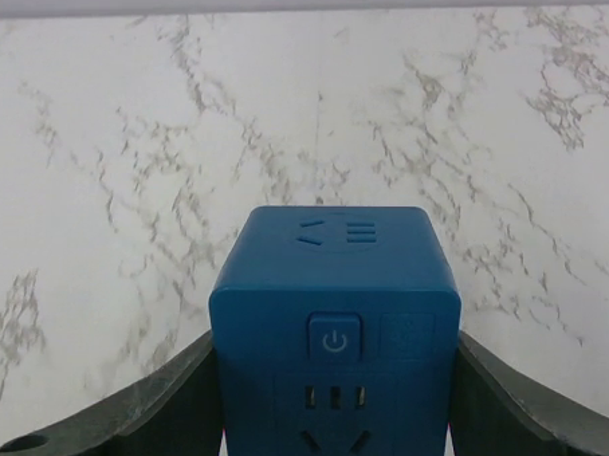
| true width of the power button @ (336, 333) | 1.2 centimetres |
